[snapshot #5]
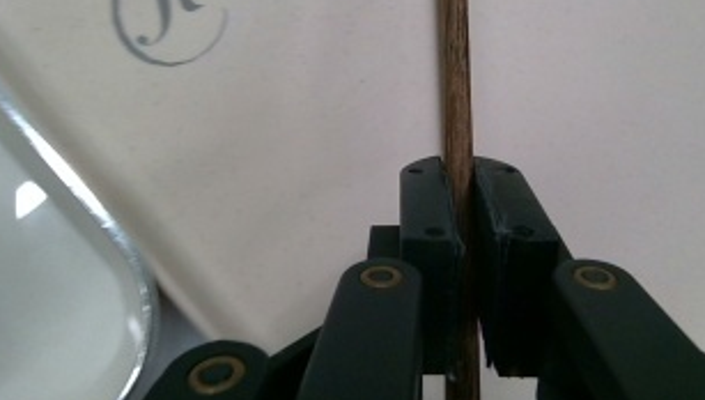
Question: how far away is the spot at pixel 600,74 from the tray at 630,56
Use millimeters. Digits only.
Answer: 17

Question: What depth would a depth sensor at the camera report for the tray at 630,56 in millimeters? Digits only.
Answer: 179

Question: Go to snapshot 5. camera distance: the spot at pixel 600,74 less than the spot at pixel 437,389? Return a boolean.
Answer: false

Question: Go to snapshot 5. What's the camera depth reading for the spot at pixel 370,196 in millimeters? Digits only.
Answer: 150

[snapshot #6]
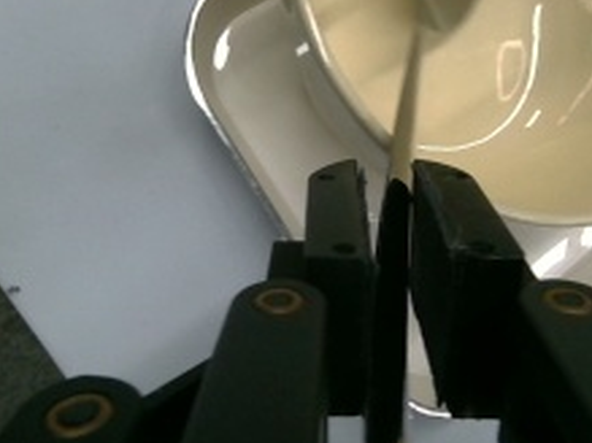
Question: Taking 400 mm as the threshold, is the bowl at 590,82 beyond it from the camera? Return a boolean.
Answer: false

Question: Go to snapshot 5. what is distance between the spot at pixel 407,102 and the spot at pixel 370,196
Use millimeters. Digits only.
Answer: 32

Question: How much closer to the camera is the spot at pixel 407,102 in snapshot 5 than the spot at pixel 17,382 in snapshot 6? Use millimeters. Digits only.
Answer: 662

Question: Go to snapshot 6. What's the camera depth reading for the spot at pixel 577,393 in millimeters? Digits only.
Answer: 59

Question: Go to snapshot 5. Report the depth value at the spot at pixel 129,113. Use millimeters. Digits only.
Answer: 137

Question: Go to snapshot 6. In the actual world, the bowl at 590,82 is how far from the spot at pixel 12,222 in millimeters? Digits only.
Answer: 178

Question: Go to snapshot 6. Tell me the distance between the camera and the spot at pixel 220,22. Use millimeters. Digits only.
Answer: 177

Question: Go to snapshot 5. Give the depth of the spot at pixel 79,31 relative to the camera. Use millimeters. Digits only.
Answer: 136

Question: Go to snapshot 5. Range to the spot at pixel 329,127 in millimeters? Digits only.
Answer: 149

